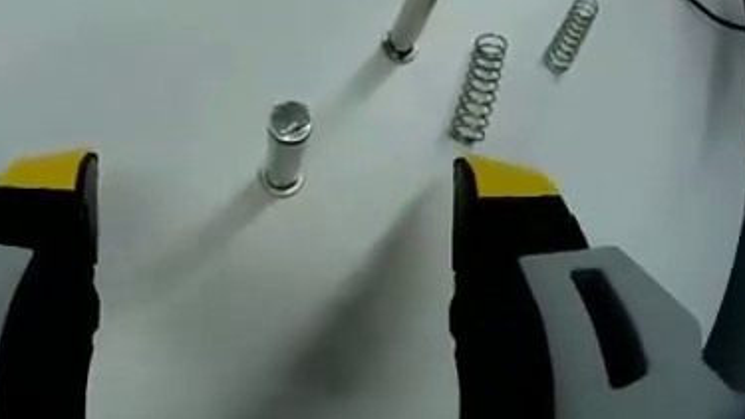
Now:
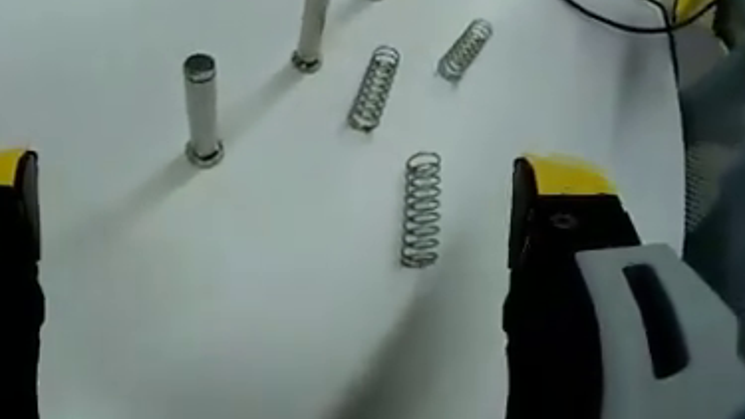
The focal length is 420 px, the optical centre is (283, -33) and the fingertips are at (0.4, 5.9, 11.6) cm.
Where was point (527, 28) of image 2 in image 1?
[627, 4]
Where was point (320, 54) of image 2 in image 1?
[416, 40]
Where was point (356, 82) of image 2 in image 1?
[456, 76]
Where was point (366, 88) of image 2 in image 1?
[470, 88]
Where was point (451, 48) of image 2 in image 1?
[558, 32]
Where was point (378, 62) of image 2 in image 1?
[483, 54]
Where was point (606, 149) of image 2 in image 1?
[694, 168]
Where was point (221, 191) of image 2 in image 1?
[303, 225]
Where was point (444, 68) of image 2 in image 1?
[549, 57]
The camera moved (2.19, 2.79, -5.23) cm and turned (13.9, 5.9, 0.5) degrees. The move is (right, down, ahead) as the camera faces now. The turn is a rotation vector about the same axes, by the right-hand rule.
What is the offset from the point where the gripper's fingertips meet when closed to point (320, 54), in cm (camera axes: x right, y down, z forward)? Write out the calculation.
In image 1: (416, 40)
Lens distortion: small
Without the rotation = (416, 40) rotated by (-13.9, -5.9, -0.5) degrees = (379, 147)
Parallax in y = 147 - 54 = 93 px
Pixels from centre = 147 - (-33) = 180 px
Depth = (focal length · move down - pixels from centre · move ahead) / parallax = (420 · 2.79 - 180 · (-5.23)) / 93 = (1171.8 - (-941.4)) / 93 = 2113.2 / 93 = 22.7 cm
Right of the camera = (x - centre x) · depth / focal length = (320 - 283) · 22.7 / 420 = 2.0 cm
Down from the camera = (y - centre y) · depth / focal length = (54 - (-33)) · 22.7 / 420 = 4.7 cm
Offset = (right, down, depth) - fingertips = (2.0, 4.7, 22.7) - (0.4, 5.9, 11.6) = (1.6, -1.2, 11.1) cm
Is that point where the fingertips would close? no
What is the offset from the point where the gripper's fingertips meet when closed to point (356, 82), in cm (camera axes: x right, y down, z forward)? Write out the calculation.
In image 1: (456, 76)
Lens distortion: significant, but it mostly cancels in the depth
Without the rotation = (456, 76) rotated by (-13.9, -5.9, -0.5) degrees = (423, 186)
Parallax in y = 186 - 82 = 104 px
Pixels from centre = 186 - (-33) = 219 px
Depth = (focal length · move down - pixels from centre · move ahead) / parallax = (420 · 2.79 - 219 · (-5.23)) / 104 = (1171.8 - (-1145.37)) / 104 = 2317.17 / 104 = 22.3 cm
Right of the camera ≈ 4.0 cm
Down from the camera ≈ 6.3 cm
Offset = (right, down, depth) - fingertips = (4.0, 6.3, 22.3) - (0.4, 5.9, 11.6) = (3.6, 0.4, 10.7) cm
Is that point where the fingertips would close? no
